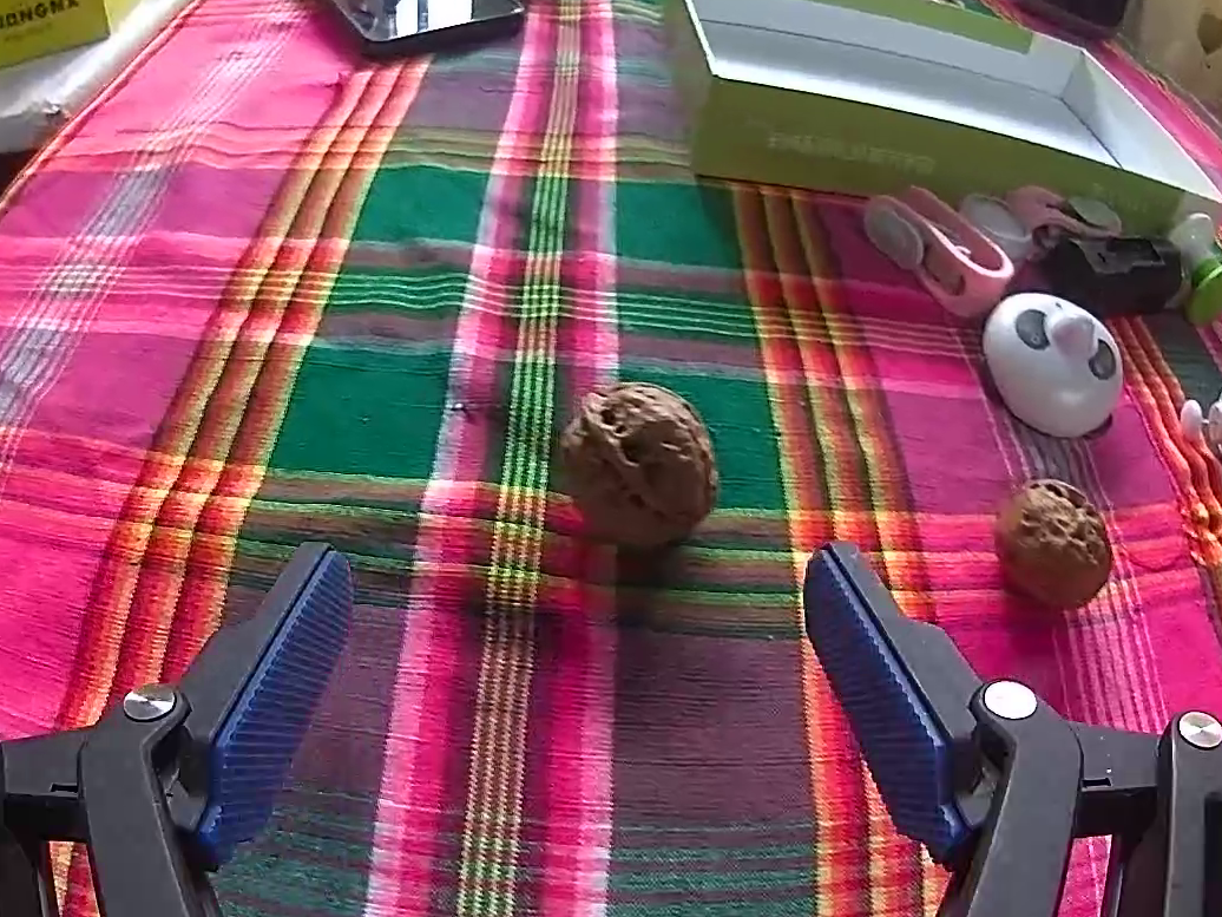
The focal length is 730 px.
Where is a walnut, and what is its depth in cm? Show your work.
Pixel: (639, 465)
Opposite edges: (619, 384), (652, 551)
Size in pixels = √((652 − 619)² + (551 − 384)²) = 170 px
True size ≈ 3.2 cm
Distance from the camera = focal length × true size ÷ size in pixels = 730 × 3.2 ÷ 170 = 13.7 cm
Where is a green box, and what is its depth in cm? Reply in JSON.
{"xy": [823, 138], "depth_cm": 21.1}
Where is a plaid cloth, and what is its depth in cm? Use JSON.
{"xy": [129, 387], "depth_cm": 15.6}
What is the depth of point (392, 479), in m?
0.147
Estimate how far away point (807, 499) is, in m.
0.151
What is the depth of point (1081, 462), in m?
0.161
